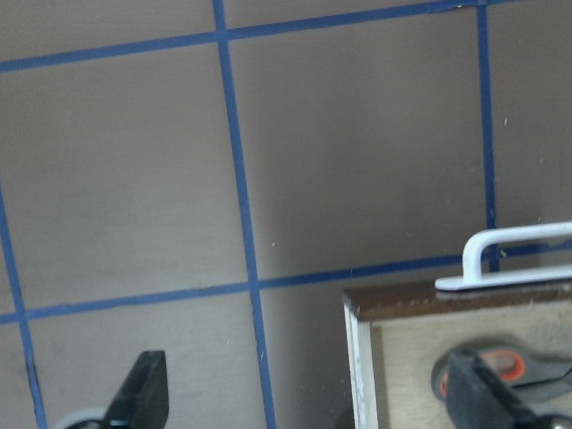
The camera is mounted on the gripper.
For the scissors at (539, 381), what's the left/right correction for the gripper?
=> 18.5 centimetres to the right.
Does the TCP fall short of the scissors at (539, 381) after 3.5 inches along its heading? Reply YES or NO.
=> YES.
